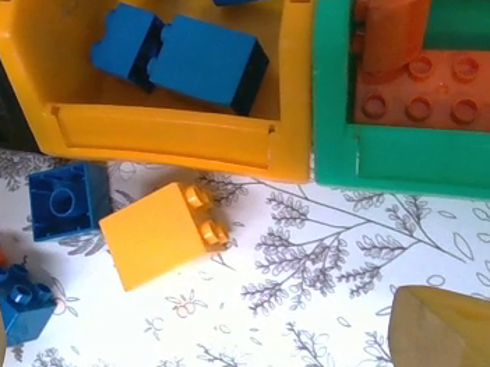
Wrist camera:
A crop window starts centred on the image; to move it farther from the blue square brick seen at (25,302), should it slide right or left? Right
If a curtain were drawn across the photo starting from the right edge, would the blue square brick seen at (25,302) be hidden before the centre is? No
